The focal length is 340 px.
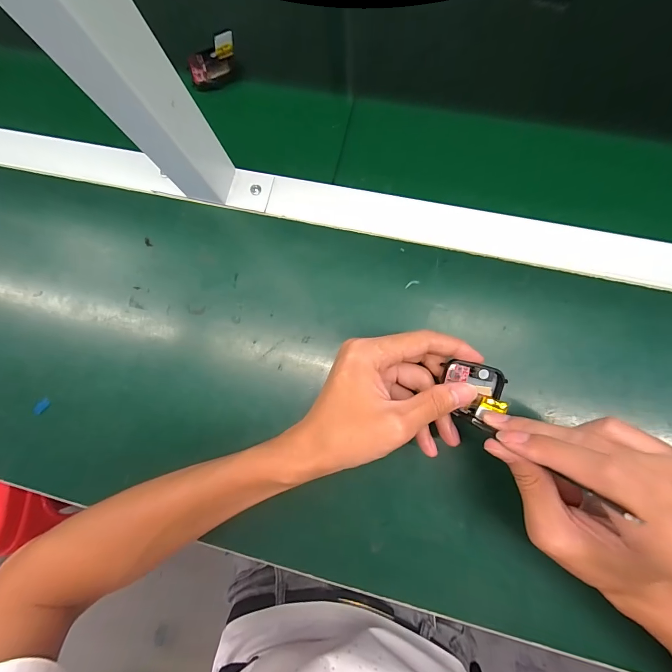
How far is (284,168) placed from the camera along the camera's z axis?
0.331 m

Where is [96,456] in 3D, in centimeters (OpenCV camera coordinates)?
(-22.0, 11.0, 30.8)

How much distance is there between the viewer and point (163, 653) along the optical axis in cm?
94.2

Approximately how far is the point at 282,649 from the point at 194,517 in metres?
0.246

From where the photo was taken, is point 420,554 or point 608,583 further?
point 420,554

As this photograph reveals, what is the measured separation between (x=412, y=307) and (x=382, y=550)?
207 millimetres

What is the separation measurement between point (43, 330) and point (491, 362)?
0.420 m

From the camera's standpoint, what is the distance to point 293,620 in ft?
1.294

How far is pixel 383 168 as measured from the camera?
35.4 cm

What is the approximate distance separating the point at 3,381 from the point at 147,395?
15.3 centimetres

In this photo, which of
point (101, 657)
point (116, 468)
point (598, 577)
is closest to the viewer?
point (598, 577)

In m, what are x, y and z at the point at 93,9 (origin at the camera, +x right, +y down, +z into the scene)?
(-0.119, -0.160, 0.164)

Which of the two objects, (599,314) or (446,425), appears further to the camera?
(599,314)

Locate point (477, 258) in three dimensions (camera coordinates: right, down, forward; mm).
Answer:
(126, -69, 298)

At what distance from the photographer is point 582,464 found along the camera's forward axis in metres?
0.169

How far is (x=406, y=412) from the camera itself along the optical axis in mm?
218

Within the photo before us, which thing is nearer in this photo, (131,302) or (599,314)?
(599,314)

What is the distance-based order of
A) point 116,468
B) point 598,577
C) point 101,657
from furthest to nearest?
point 101,657
point 116,468
point 598,577

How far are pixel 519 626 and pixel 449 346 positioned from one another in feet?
0.763

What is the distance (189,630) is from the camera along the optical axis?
0.978 meters

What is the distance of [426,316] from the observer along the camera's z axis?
0.980ft

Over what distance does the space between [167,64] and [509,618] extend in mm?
469

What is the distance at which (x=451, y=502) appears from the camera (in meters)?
0.278
